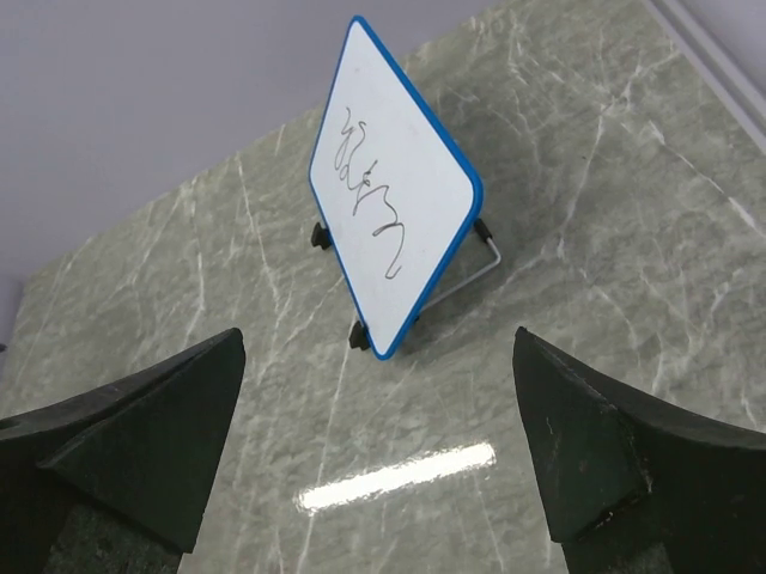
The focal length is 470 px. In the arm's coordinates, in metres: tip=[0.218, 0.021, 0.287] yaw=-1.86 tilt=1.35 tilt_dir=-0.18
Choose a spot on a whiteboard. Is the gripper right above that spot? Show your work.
Whiteboard: at (397, 190)
Where the gripper would land: (550, 443)
Gap right in the picture ~ -0.080 m
Gap up in the picture ~ 0.204 m
Picture right, in the arm's axes = (cos(yaw), sin(yaw)) = (cos(-1.86), sin(-1.86)) = (-0.285, -0.958)
Picture up, in the arm's axes = (-sin(yaw), cos(yaw)) = (0.958, -0.285)
Move = gap right * picture right + gap up * picture up = -0.080 * (-0.285, -0.958) + 0.204 * (0.958, -0.285) = (0.218, 0.019) m
Target = tip + move = (0.218, 0.021) + (0.218, 0.019) = (0.436, 0.040) m
Length of the move = sqrt(0.218**2 + 0.019**2) = 0.219 m
Lined up (within 0.02 m)? 0.219 >= 0.02, so no
